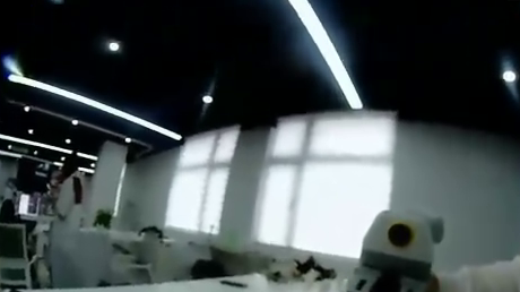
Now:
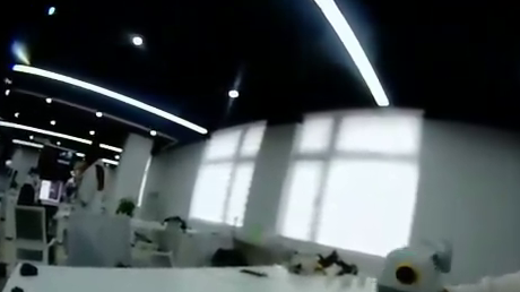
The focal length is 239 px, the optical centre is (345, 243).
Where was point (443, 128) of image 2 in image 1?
[417, 129]
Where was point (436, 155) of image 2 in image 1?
[410, 156]
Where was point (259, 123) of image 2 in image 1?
[232, 128]
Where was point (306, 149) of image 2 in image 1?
[280, 153]
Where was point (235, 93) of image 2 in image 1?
[209, 98]
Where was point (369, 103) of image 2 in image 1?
[342, 106]
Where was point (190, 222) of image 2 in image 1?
[166, 231]
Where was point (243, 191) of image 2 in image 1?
[218, 198]
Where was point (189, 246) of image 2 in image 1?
[166, 256]
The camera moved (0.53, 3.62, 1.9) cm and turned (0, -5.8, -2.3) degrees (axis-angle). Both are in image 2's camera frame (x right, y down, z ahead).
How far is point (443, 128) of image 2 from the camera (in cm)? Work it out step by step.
Same point in image 1: (417, 129)
Lens distortion: too large to triangulate
Depth by eye ≈ 224.6 cm
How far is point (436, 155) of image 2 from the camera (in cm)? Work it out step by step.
Same point in image 1: (410, 156)
Lens distortion: too large to triangulate
Depth by eye ≈ 227.0 cm
